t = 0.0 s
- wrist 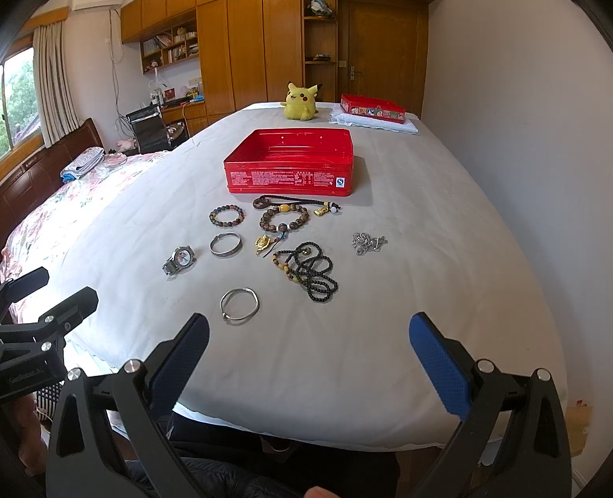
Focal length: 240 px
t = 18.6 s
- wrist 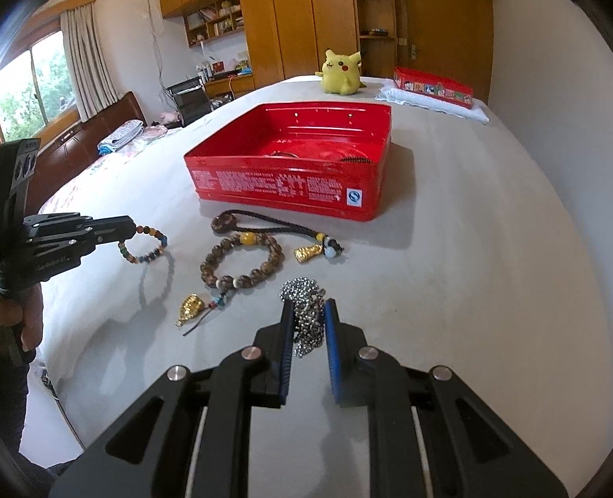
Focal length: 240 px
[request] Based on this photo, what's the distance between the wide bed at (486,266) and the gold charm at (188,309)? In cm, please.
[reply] 28.1 cm
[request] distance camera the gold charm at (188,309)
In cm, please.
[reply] 19.0 cm
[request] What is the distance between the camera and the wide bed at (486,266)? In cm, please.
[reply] 19.0 cm
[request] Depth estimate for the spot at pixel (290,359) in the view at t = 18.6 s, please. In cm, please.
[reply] 8.4 cm
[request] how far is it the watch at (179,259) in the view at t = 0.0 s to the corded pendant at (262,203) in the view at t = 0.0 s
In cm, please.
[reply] 17.5 cm
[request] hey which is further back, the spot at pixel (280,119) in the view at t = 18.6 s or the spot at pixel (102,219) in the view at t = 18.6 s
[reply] the spot at pixel (280,119) in the view at t = 18.6 s
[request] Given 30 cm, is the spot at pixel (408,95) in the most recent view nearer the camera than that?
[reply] no
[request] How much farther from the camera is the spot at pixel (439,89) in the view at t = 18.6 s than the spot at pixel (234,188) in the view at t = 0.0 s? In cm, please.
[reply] 7.6 cm
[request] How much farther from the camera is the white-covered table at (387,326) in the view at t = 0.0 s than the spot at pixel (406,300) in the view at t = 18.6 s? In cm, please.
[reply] 6.8 cm
